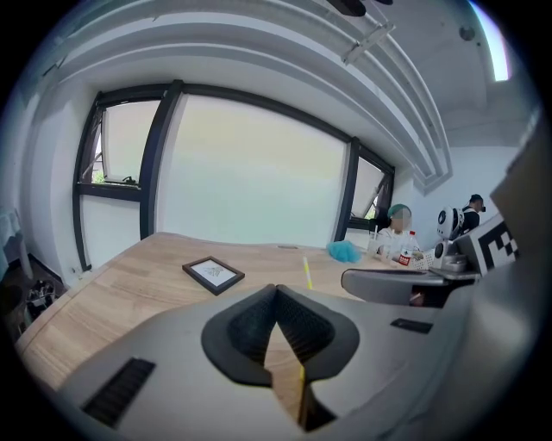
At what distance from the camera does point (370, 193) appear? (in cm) About 153.2 centimeters from the camera.
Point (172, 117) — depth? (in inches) Depth: 25.3 inches.
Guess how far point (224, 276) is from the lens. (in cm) 32.3 centimeters from the camera.
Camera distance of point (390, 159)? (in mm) It's roughly 1247 millimeters from the lens.
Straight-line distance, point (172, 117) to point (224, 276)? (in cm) It's about 111.5 centimeters.
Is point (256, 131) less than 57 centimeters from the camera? No
